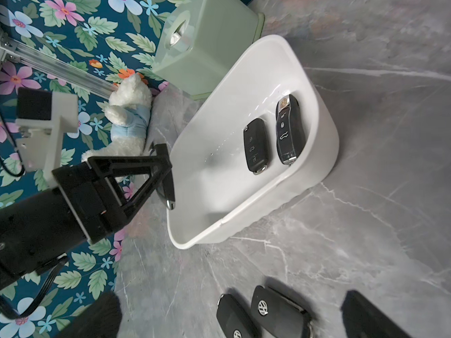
(1) sideways and vertical correction to aim the gripper at the black flip key at (278, 315), in meters?
Solution: 0.051 to the right and 0.120 down
(2) sideways and vertical correction to aim the gripper at the car key at (290, 134), in meters?
Solution: 0.069 to the right and 0.014 up
(3) tcp to the car key at (290, 134) along the approach axis, how far
Report lengths in meters. Just the number.
Solution: 0.173
